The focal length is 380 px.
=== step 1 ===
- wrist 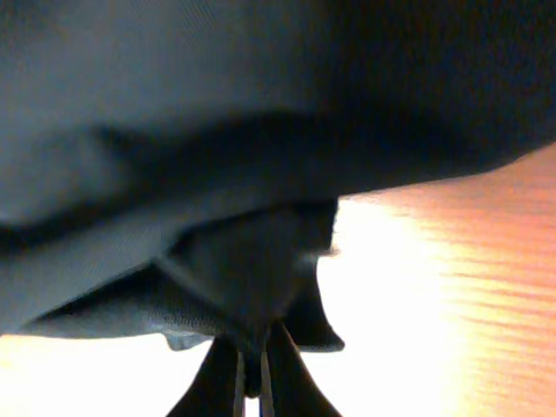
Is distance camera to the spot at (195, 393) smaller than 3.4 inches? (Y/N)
Y
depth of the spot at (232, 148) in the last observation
around 4.7 inches
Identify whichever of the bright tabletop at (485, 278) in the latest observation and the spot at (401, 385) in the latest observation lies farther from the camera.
the spot at (401, 385) in the latest observation
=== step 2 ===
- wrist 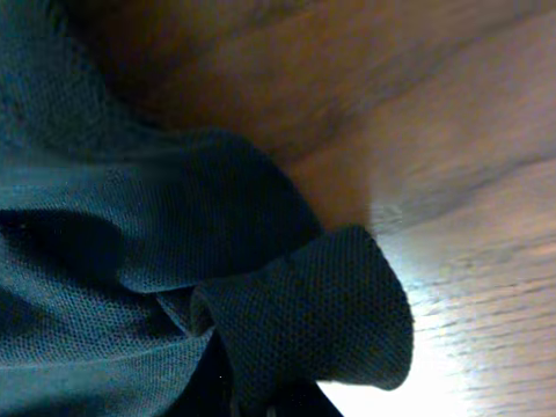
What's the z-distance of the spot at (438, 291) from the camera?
around 3.5 inches
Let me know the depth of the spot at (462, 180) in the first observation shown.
around 4.5 inches
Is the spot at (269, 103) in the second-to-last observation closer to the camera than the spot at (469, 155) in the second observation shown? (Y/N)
N
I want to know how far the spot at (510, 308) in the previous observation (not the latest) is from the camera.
around 4.9 inches
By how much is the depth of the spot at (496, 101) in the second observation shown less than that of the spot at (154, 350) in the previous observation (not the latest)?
3.7 inches
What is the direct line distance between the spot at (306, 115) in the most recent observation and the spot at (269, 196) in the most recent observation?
around 0.7 inches
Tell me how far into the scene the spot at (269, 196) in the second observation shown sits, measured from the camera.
around 2.9 inches
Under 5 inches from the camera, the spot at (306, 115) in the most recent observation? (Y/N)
Y
